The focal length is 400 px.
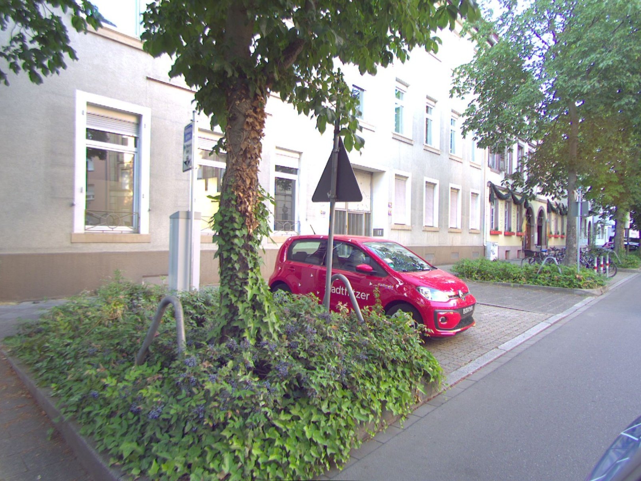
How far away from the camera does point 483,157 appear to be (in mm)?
22081

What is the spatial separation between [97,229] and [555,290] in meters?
11.9

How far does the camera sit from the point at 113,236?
802 centimetres

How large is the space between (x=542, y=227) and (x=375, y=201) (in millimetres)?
23479

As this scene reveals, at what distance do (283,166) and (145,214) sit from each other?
5986 millimetres

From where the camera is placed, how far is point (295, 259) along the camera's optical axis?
22.8 ft

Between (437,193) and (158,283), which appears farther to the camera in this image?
(437,193)

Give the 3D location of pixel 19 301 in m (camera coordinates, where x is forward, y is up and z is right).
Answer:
(6.81, -1.01, -5.20)

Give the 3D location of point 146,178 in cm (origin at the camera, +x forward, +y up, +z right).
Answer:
(849, 129, -375)

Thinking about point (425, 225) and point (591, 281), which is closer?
point (591, 281)

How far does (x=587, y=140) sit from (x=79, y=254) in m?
14.3

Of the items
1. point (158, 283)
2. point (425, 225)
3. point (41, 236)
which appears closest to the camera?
point (158, 283)

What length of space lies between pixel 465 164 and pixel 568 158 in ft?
18.1

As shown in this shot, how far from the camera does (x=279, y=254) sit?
23.8 feet

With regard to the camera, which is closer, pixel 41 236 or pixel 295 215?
pixel 41 236

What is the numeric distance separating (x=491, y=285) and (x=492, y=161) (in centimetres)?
1339

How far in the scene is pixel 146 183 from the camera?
8.49 meters

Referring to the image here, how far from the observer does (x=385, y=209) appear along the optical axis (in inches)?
600

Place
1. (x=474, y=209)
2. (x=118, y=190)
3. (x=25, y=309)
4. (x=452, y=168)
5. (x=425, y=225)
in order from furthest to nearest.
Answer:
1. (x=474, y=209)
2. (x=452, y=168)
3. (x=425, y=225)
4. (x=118, y=190)
5. (x=25, y=309)

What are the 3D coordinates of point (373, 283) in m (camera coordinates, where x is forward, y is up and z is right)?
(5.82, -0.61, 0.78)

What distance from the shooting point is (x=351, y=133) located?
3285mm

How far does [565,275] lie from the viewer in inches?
466

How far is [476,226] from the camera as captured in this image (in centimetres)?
2198
